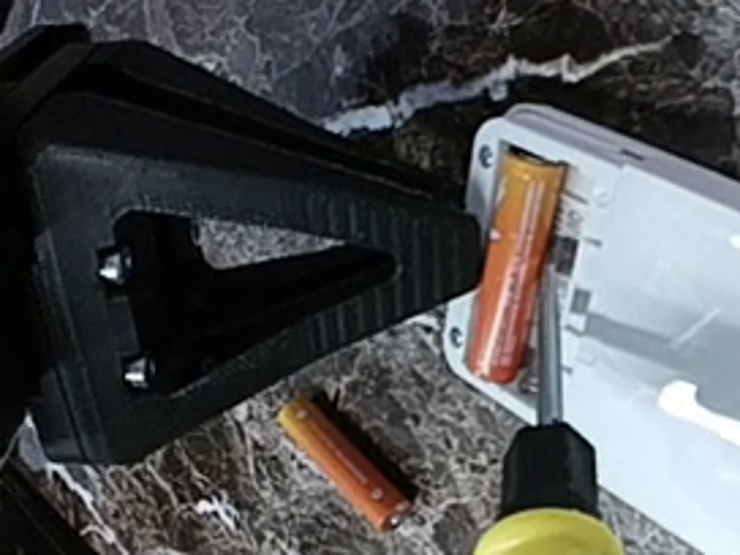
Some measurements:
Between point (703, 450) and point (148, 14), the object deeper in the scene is point (148, 14).
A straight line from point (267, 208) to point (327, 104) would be 2.8in long.
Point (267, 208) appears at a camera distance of 5.9in.
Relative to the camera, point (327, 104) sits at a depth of 8.5in.
